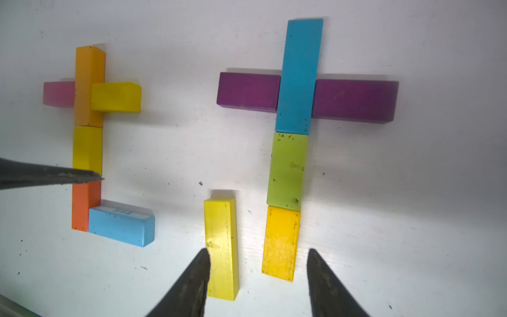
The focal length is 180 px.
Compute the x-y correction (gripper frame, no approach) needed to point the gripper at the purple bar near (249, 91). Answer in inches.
left 0.2 in; up 2.6 in

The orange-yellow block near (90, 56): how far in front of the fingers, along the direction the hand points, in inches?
about 7.0 in

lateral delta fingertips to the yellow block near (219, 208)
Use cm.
left 3.5 cm

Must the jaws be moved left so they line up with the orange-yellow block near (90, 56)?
yes

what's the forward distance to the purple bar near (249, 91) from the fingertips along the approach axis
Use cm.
about 10.8 cm

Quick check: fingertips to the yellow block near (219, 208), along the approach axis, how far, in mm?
about 71 mm

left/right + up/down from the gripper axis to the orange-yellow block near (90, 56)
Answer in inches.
left 7.8 in; up 3.7 in

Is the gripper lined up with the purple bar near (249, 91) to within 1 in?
no

